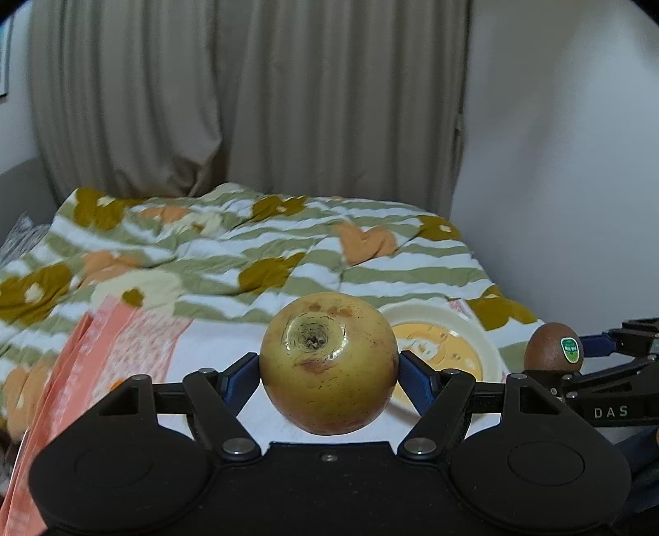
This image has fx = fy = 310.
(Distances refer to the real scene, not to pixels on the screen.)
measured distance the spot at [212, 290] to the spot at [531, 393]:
80 cm.
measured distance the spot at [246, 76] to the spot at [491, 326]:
129 cm.
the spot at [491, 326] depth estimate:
61 cm.
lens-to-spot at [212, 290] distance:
78 cm.
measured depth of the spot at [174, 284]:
76 cm.
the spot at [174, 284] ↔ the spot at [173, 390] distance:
76 cm.
